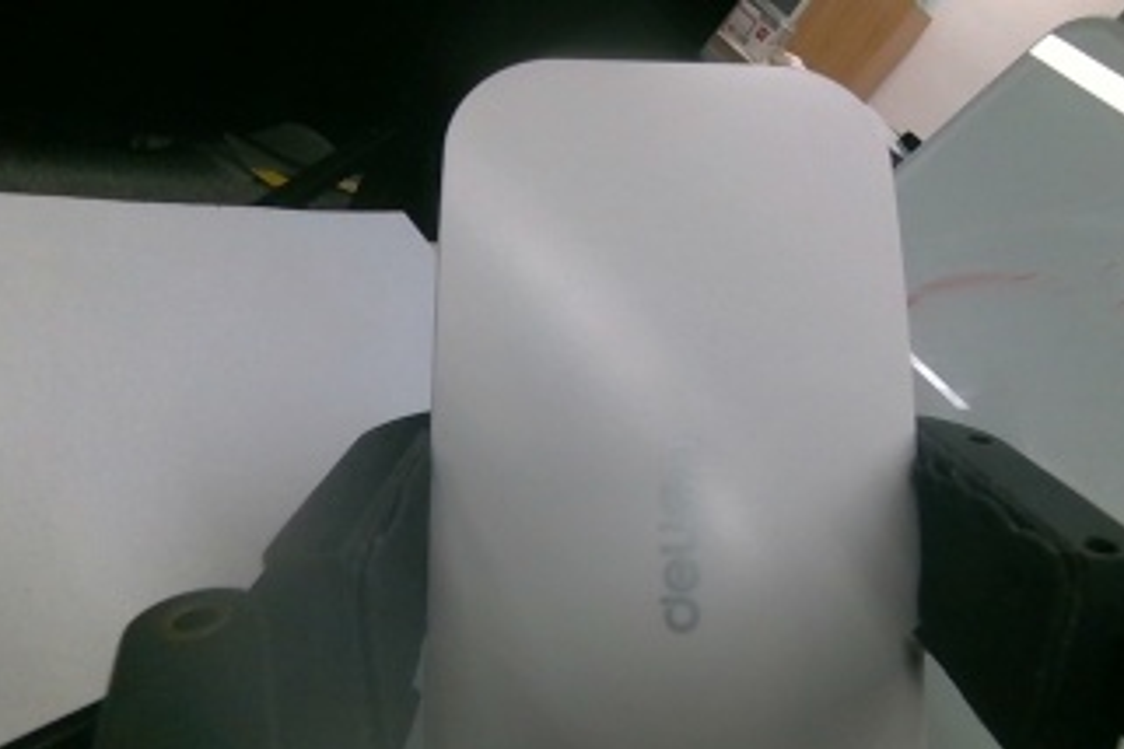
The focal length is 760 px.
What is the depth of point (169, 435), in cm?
30.1
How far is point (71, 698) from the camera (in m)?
0.22
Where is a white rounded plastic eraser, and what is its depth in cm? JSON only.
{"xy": [670, 691], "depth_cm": 8.5}
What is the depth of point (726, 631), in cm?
8.6
